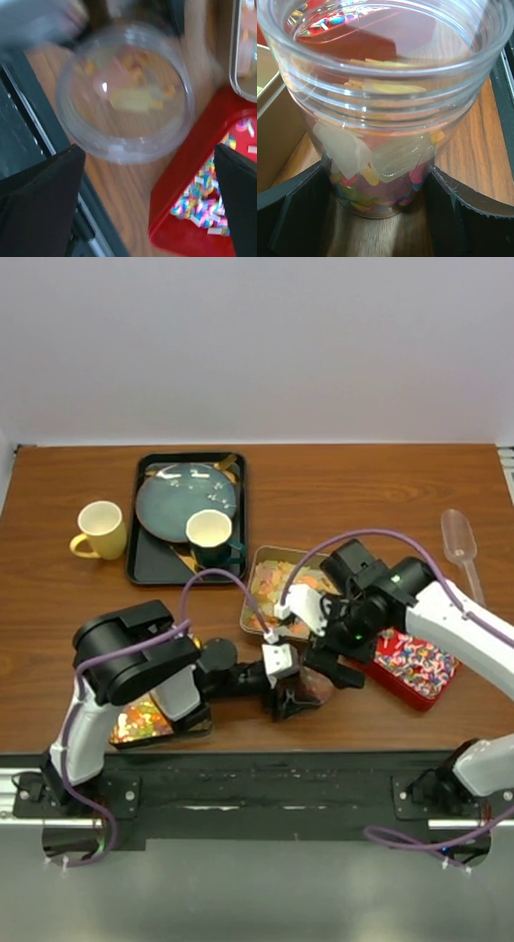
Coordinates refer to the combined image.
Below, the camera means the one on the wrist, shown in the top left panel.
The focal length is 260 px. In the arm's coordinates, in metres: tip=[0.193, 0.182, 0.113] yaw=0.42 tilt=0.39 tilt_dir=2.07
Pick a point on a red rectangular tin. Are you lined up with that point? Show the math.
Red rectangular tin: pixel (164, 230)
Spot straight below the gripper: (148, 148)
Error right in the image ≈ 0.016 m
Error up in the image ≈ -0.168 m
Image right, in the arm's axes = (cos(yaw), sin(yaw)) = (cos(0.42), sin(0.42)) = (0.913, 0.408)
Image up, in the arm's axes = (-sin(yaw), cos(yaw)) = (-0.408, 0.913)
Move = error right × image right + error up × image up = 0.016 × (0.913, 0.408) + (-0.168) × (-0.408, 0.913) = (0.083, -0.147) m
Goal = tip + move = (0.193, 0.182) + (0.083, -0.147) = (0.276, 0.035) m
Length of the move = √(0.083² + (-0.147)²) = 0.169 m
Lined up (within 0.02 m)? 0.169 ≥ 0.02, so no
